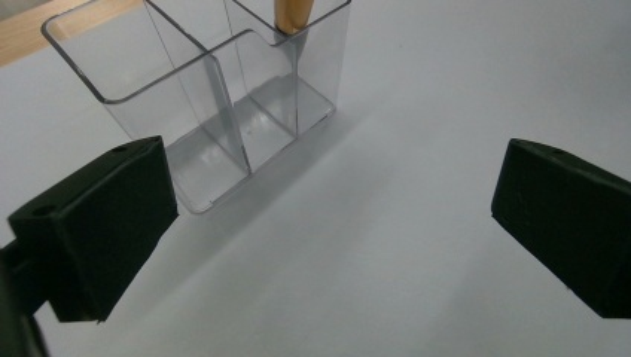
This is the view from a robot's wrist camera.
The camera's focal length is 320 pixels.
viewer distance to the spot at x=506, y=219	8.5 cm
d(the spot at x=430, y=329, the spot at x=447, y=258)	4.1 cm
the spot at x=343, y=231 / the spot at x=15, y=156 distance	22.4 cm
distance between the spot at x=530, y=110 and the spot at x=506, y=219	20.4 cm
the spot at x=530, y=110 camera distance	24.3 cm
